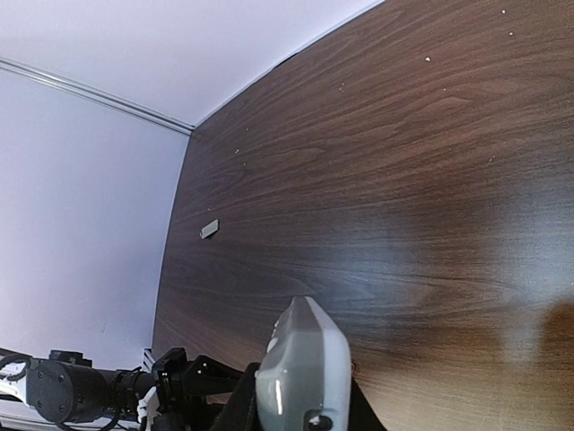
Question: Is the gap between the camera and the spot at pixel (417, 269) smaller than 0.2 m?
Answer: no

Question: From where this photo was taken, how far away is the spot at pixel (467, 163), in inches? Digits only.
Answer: 9.7

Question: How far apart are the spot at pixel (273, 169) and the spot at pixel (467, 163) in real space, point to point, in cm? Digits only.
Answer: 31.2

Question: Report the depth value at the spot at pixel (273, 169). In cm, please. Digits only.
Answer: 49.0

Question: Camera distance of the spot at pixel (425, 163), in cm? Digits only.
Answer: 28.2

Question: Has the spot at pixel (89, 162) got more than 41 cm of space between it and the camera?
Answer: yes

